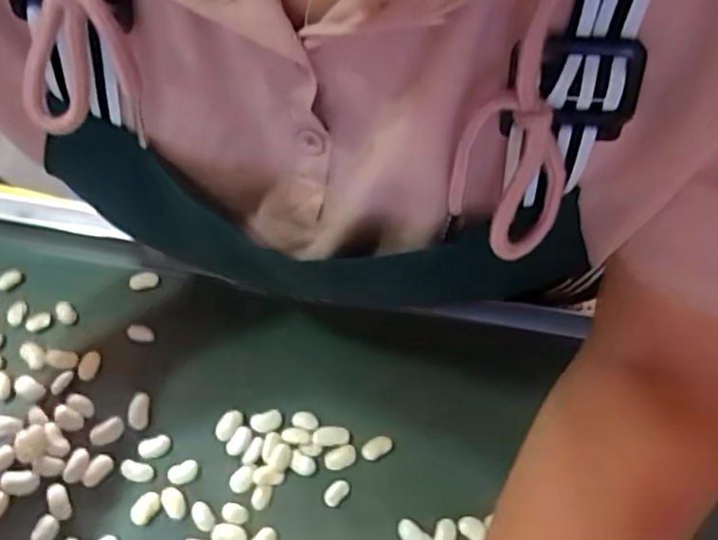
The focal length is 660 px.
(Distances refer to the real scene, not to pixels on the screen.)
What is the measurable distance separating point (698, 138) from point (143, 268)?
412mm

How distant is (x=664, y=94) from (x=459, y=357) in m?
0.348

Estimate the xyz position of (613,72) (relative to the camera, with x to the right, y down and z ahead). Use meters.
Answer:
(0.079, -0.062, 0.206)

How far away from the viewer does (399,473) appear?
1.502ft

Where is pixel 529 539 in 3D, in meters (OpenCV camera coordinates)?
(0.077, 0.121, 0.299)

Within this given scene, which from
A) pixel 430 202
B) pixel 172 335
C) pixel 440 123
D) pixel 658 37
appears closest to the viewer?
pixel 658 37

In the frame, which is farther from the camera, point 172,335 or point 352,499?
point 172,335

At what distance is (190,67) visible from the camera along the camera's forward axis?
9.68 inches

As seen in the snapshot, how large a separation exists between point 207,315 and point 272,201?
0.243 meters

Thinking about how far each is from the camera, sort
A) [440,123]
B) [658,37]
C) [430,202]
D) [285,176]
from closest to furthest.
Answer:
[658,37], [440,123], [430,202], [285,176]

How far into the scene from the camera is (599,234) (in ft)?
0.913

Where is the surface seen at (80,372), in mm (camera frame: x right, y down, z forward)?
(-200, 74, 480)

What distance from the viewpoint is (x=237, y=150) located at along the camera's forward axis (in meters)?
0.277

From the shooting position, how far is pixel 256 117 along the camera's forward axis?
0.882ft

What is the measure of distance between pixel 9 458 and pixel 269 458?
6.99 inches

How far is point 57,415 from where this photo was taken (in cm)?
46.4

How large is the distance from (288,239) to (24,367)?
292 mm

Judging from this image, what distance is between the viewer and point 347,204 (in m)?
0.275

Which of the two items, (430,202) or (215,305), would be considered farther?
(215,305)

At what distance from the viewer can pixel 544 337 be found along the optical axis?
52.2 centimetres

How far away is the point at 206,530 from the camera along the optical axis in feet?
1.426

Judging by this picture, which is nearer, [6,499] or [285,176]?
[285,176]

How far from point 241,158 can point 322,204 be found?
0.039 m
